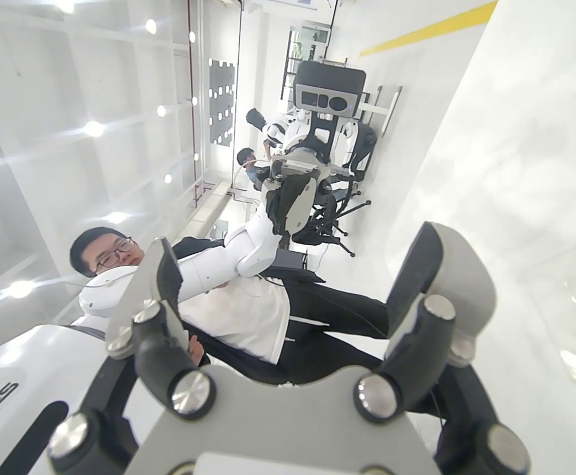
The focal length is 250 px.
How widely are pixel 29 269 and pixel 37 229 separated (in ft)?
2.00

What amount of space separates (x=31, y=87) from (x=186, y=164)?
2987 mm

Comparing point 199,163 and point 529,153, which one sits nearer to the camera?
point 529,153

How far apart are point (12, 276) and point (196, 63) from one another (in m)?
5.63

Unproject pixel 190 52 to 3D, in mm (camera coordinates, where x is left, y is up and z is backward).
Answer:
(2365, 4530, -5588)

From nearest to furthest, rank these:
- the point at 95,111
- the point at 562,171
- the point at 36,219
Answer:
the point at 562,171, the point at 36,219, the point at 95,111

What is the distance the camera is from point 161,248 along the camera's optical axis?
10.5 centimetres

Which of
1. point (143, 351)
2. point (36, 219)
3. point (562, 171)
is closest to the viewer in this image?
point (143, 351)

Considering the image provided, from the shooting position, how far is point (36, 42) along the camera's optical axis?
325.9 cm

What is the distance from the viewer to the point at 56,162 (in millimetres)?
3676

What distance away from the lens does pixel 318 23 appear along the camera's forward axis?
586.1 cm

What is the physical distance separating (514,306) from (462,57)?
1.96 meters

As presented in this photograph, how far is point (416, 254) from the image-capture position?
91 mm

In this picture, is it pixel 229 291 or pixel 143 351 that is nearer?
pixel 143 351

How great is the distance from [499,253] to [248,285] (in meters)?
0.70

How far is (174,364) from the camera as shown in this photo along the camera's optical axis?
6.8cm

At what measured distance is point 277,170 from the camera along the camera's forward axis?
25.5 cm

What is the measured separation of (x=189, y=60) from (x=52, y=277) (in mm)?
5418

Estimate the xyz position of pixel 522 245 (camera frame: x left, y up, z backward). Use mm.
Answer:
(-261, -8, -273)

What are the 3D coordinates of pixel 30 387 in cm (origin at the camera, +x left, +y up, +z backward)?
(28.3, -16.4, -27.7)

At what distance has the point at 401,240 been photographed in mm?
535

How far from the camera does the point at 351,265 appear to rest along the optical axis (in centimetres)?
288.1

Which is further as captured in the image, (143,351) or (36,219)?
(36,219)
